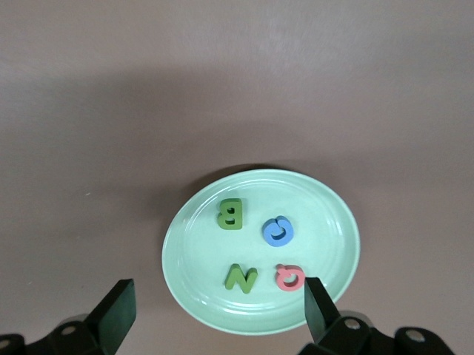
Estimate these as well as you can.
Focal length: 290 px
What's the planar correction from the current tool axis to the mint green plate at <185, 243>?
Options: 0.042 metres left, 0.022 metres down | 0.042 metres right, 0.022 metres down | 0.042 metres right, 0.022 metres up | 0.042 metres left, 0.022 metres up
0.042 metres left, 0.022 metres down
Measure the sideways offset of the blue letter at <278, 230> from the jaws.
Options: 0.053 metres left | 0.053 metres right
0.053 metres right
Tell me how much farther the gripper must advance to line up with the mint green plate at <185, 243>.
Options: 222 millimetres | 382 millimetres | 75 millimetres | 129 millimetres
129 millimetres
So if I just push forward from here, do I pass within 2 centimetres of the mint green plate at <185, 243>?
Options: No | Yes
No
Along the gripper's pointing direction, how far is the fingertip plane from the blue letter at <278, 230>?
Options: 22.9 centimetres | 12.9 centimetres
12.9 centimetres
